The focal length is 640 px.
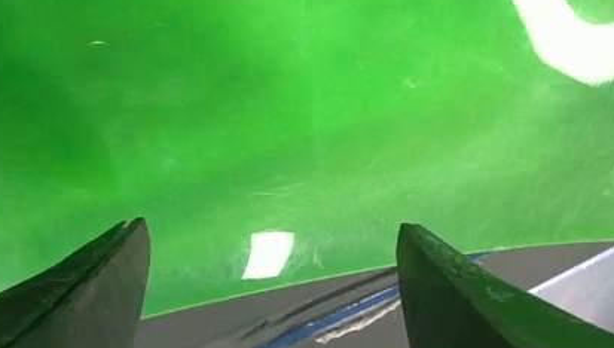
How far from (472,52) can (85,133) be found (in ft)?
0.34

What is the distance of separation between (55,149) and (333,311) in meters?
0.16

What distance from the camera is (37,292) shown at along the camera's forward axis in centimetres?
9.5

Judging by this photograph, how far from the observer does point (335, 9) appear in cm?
16.0

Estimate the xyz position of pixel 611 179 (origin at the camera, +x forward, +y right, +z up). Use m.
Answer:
(0.221, 0.103, -0.002)

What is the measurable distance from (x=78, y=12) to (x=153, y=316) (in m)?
0.10

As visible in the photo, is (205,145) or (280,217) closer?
(205,145)

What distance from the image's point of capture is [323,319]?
10.73 inches

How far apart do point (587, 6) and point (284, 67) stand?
86mm

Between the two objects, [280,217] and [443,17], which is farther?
[280,217]

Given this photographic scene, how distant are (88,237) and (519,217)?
139 millimetres

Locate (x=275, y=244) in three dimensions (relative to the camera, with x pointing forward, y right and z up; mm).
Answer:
(200, -10, -22)

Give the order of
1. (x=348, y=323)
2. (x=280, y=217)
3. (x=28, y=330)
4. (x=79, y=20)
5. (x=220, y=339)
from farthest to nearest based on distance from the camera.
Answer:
(x=348, y=323) → (x=220, y=339) → (x=280, y=217) → (x=79, y=20) → (x=28, y=330)

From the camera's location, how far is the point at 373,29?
16.7cm

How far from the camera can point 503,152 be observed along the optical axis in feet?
0.66

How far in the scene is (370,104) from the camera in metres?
0.18

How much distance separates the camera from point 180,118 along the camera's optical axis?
0.523ft

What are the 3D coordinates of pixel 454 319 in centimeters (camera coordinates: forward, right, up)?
(9.7, 2.2, -2.2)

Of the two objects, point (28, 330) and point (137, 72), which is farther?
point (137, 72)

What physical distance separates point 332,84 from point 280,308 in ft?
0.37

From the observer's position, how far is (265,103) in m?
0.17

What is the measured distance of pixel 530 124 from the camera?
19.6 centimetres

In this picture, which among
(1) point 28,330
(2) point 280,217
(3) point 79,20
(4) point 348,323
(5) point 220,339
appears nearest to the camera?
(1) point 28,330
